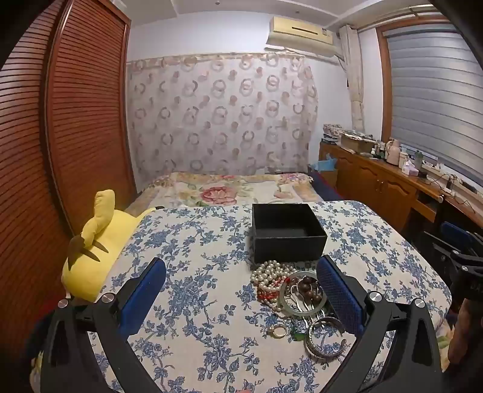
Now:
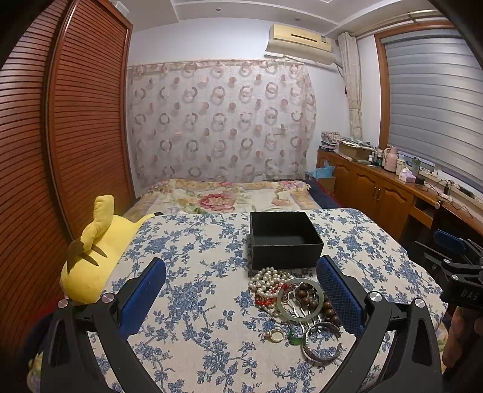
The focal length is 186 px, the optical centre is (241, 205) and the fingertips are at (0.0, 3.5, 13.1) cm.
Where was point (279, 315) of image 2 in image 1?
[282, 310]
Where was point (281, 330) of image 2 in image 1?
[284, 325]
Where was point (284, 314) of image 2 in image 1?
[287, 309]
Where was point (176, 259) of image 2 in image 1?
[176, 253]
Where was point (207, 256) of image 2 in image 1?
[208, 249]
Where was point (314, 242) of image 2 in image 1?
[317, 235]
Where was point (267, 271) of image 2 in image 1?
[269, 264]
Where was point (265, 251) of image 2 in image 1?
[267, 243]
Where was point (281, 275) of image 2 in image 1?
[283, 269]
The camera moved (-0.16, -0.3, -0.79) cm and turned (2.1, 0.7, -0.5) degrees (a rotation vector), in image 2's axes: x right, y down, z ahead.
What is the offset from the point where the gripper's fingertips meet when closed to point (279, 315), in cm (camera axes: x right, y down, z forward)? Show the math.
Same point in image 1: (282, 310)
Lens distortion: too large to triangulate
Estimated depth ≈ 23.5 cm
Right of the camera ≈ 5.7 cm
Down from the camera ≈ 16.1 cm
Offset = (right, down, depth) - fingertips = (5.7, 16.1, 23.5) - (0.0, 3.5, 13.1) = (5.7, 12.6, 10.4) cm
Between the fingers? no
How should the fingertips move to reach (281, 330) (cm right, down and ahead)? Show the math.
Same point in image 1: (284, 325)
Lens distortion: too large to triangulate
Estimated depth ≈ 21.2 cm
Right of the camera ≈ 5.7 cm
Down from the camera ≈ 17.3 cm
Offset = (right, down, depth) - fingertips = (5.7, 17.3, 21.2) - (0.0, 3.5, 13.1) = (5.7, 13.8, 8.1) cm
Between the fingers? no
